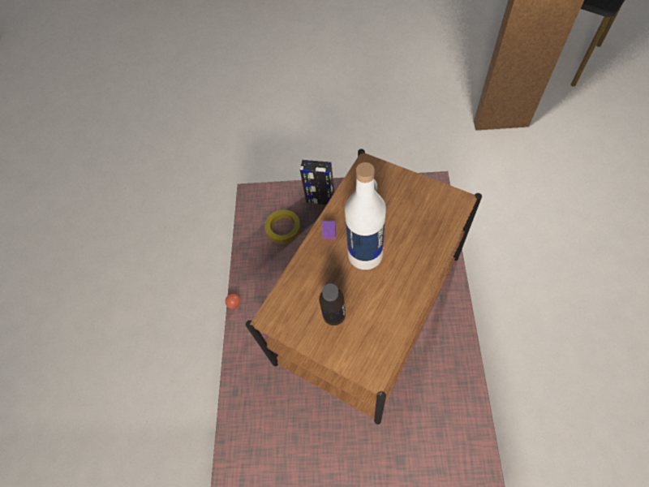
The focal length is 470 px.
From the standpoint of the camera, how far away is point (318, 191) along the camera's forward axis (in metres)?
1.419

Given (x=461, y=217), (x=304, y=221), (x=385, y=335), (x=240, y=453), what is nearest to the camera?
(x=385, y=335)

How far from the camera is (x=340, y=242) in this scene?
3.443 feet

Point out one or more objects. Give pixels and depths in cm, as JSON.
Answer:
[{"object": "box", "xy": [317, 181], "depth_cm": 137.6}, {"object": "cube", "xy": [328, 230], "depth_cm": 103.3}, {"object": "ball", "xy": [232, 301], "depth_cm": 130.2}]

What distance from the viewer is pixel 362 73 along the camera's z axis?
2.803 metres

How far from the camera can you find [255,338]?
3.387 ft

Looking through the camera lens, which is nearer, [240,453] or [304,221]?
[240,453]

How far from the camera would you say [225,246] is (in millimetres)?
2300

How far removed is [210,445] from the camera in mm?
1864

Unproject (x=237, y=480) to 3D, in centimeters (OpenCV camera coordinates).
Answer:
(-20.9, 56.7, 112.2)

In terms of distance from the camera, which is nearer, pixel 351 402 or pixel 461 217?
pixel 461 217

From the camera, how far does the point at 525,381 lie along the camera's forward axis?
1.887 m

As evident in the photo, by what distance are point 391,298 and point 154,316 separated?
150.8 cm

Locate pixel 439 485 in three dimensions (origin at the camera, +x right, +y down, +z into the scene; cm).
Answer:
(26.6, 56.1, 108.4)

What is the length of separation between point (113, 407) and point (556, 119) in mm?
2588

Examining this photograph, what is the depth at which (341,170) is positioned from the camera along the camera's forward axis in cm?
246.6

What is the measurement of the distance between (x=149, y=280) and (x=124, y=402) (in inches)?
22.21

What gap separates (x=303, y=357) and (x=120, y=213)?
1749 mm
